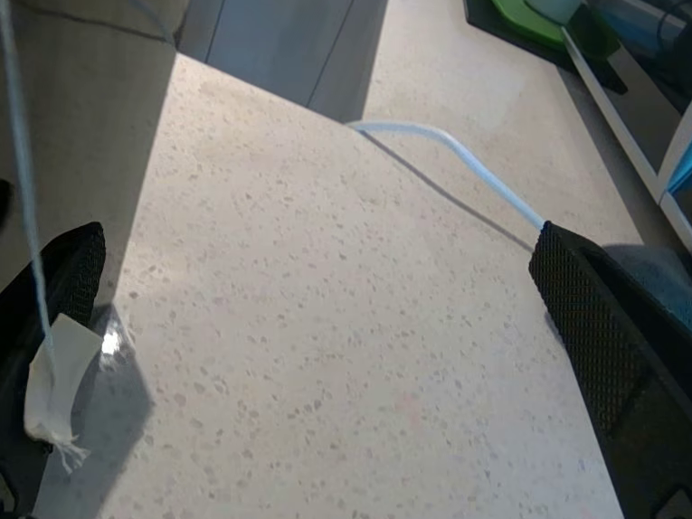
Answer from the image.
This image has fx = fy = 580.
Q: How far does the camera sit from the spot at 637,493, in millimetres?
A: Close to 89 mm.
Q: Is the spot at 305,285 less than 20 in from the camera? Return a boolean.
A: True
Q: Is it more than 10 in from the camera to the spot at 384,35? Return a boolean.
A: True
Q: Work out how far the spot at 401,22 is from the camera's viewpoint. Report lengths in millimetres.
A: Depth: 607 mm.
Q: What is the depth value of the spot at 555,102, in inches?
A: 23.7 in.
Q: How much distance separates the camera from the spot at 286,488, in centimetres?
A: 19.3 cm, roughly.
